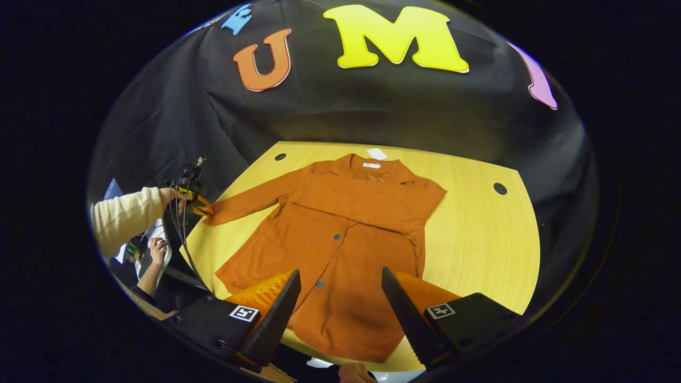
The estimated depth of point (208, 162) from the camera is 737 millimeters.
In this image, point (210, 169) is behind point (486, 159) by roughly 315 millimeters.
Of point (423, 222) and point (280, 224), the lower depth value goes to point (423, 222).
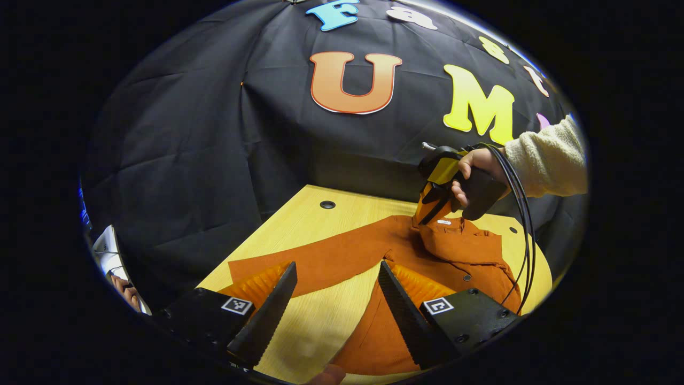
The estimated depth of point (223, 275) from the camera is 252 millimeters.
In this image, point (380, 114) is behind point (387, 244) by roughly 71 millimeters.
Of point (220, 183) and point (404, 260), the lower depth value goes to point (404, 260).
